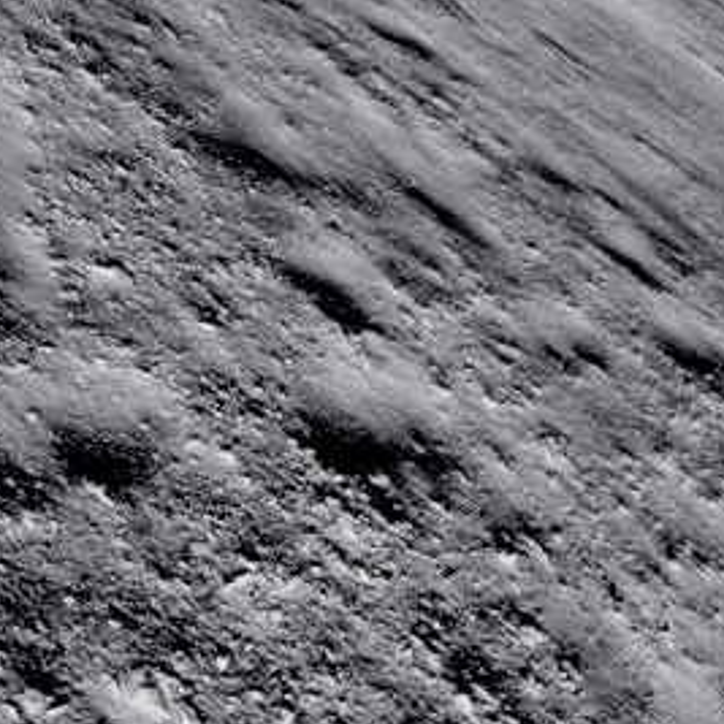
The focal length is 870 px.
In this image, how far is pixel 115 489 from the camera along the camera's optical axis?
337cm

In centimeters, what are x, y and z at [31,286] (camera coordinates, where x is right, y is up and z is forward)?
(-146, 32, 368)

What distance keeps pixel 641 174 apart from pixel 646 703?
23.5 feet

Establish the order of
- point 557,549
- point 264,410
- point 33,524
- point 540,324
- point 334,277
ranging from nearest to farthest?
point 33,524 < point 264,410 < point 557,549 < point 334,277 < point 540,324

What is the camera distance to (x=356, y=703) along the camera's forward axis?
3544 mm

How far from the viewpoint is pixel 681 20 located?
2190 centimetres

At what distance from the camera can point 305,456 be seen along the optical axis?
4154 mm

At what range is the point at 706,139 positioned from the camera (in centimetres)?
1369

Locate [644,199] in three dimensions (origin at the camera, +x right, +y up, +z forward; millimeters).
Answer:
(2906, 1808, 9874)

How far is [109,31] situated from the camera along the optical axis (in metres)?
5.50

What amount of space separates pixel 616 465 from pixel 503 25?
311 inches

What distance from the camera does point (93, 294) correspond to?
12.8 ft

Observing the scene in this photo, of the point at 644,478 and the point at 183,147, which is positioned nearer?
the point at 183,147

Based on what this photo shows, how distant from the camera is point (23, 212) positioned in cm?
392

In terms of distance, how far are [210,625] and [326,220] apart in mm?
2961

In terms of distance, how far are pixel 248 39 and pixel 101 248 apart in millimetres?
3377

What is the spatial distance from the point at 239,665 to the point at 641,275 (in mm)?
6004

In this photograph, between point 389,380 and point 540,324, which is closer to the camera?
point 389,380

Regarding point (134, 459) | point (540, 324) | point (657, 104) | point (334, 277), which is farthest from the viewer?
point (657, 104)

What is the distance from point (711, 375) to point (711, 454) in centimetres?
113

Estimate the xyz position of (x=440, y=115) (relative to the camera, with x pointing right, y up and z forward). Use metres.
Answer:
(0.72, 2.31, 8.13)

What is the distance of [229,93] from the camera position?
19.5ft
